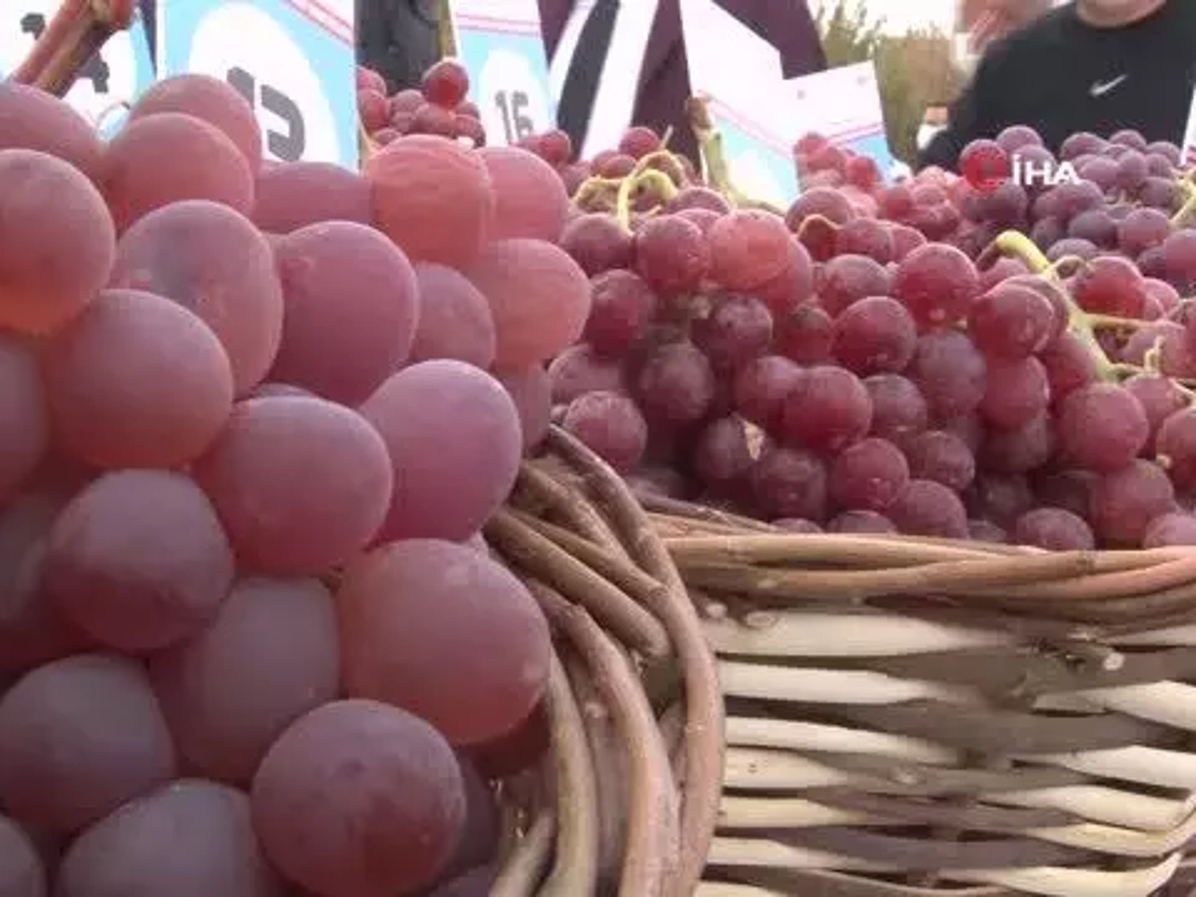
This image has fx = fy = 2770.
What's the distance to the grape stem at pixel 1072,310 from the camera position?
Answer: 31.0 inches.
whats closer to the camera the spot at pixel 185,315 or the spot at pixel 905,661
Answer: The spot at pixel 185,315.
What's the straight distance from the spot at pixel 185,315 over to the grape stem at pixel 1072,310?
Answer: 13.5 inches.
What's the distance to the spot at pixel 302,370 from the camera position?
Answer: 21.8 inches.
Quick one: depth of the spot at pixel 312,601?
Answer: 20.9 inches.
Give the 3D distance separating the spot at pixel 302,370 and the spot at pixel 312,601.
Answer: 2.0 inches.
